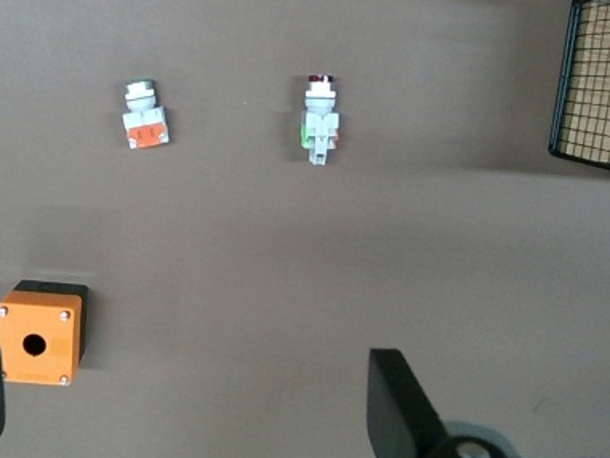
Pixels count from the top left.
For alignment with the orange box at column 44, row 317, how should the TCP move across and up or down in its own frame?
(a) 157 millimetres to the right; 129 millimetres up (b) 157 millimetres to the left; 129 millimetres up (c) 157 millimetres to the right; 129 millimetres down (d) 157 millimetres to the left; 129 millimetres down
(d)

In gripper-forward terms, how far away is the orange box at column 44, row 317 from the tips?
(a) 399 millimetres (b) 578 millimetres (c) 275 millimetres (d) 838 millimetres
(a)

